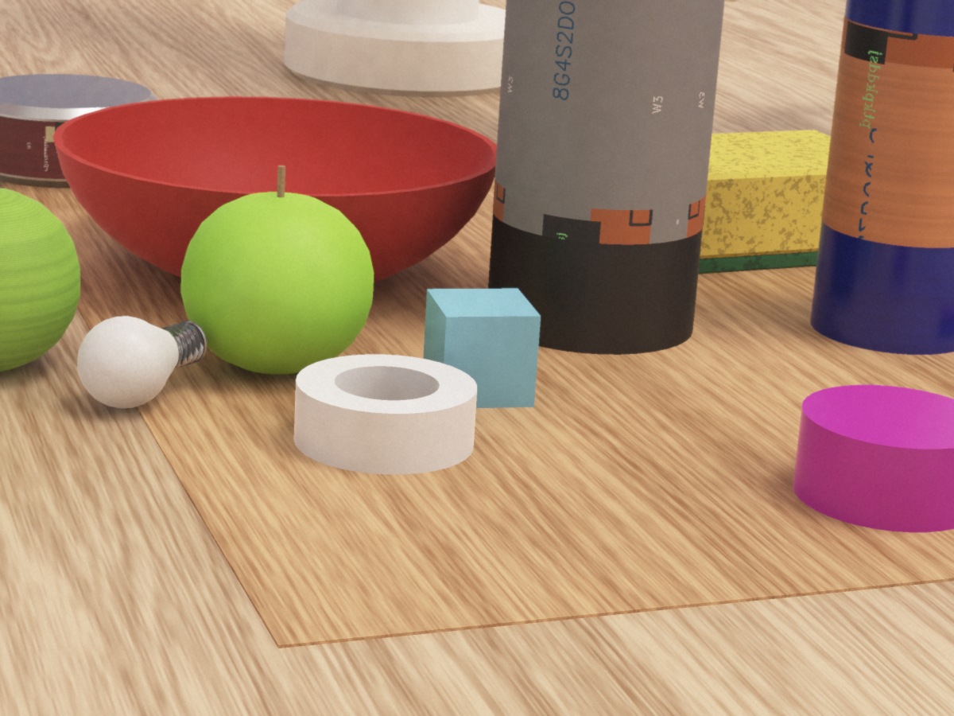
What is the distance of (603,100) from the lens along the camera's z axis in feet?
2.380

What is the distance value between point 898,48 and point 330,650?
0.338 meters

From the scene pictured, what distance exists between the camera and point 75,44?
49.68 inches

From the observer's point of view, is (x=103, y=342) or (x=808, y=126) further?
(x=808, y=126)

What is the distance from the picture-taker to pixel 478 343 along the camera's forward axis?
0.685 m

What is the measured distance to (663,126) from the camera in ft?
2.403

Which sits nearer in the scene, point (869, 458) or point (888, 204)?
point (869, 458)

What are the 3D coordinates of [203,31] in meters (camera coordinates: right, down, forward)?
(-0.169, -0.202, 1.329)

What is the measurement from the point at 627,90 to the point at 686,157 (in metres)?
0.035

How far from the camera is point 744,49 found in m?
1.384

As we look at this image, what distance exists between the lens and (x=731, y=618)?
552 mm

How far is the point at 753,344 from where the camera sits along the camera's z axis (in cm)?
77.5

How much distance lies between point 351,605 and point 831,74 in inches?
33.31

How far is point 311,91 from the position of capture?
3.843 feet

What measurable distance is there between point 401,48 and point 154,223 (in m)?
0.430

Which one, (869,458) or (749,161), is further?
(749,161)

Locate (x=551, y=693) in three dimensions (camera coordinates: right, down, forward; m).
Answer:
(0.017, 0.079, 0.506)
